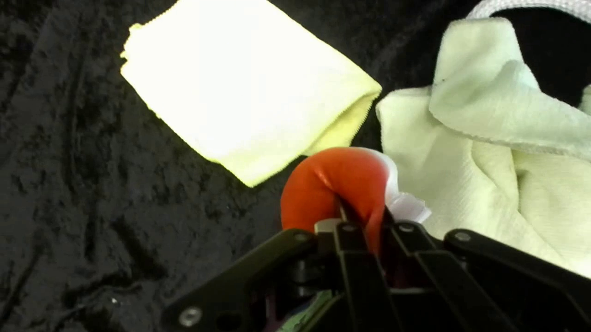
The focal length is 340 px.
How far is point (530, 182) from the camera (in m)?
0.237
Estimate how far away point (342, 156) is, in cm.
16.1
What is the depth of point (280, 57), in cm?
26.5
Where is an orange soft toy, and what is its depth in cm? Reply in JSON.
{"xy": [319, 184], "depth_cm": 16.3}
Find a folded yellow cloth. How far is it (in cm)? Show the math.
Location: (258, 88)
Opposite edges: (194, 150), (289, 17)
Size in pixels = √((289 − 194)² + (150 − 17)²) = 163 px
Real size ≈ 12.7 cm
Distance from the camera = focal length × real size ÷ size in pixels = 340 × 12.7 ÷ 163 = 26.5 cm
